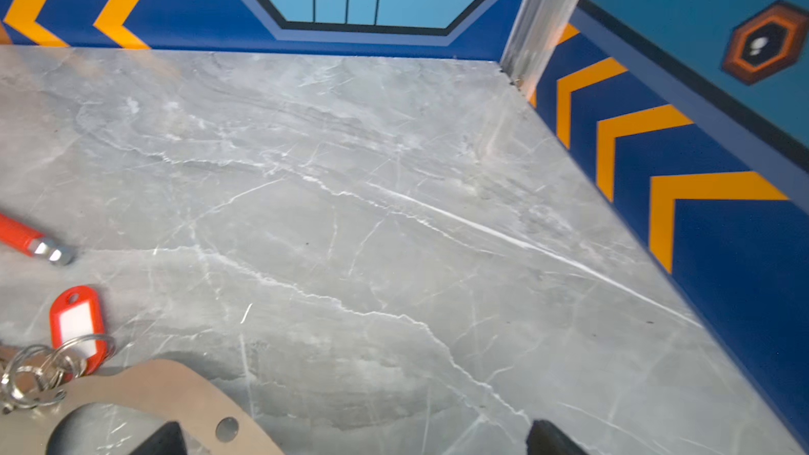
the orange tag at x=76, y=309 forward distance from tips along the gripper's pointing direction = 3.4 in
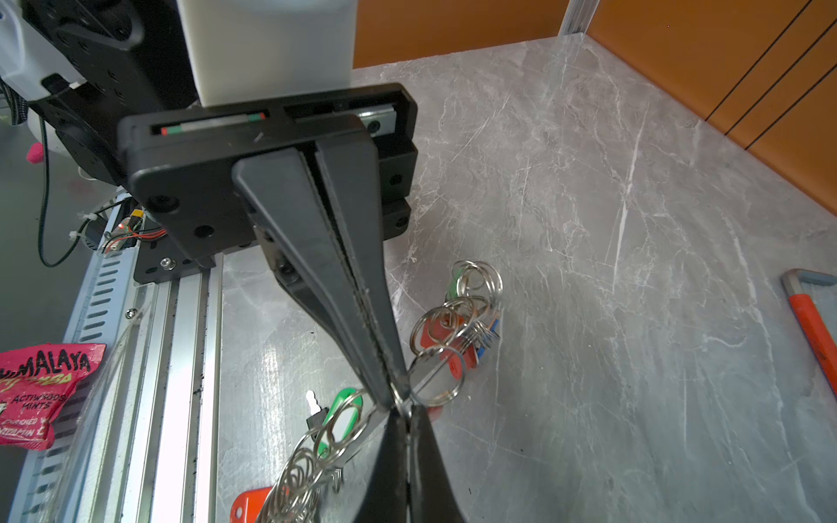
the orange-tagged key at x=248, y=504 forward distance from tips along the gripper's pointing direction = 1.9 in
